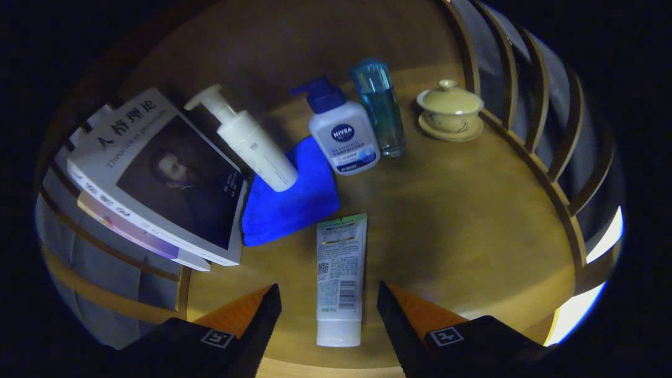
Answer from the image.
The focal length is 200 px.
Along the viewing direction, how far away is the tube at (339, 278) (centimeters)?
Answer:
about 16.7 cm
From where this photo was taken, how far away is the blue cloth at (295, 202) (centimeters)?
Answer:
about 23.0 cm
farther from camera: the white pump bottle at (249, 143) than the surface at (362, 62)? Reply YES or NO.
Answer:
YES
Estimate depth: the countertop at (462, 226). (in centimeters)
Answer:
about 16.4 cm
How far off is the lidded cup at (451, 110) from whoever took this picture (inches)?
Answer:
about 7.2 in
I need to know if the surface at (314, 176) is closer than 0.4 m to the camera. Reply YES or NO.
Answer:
YES
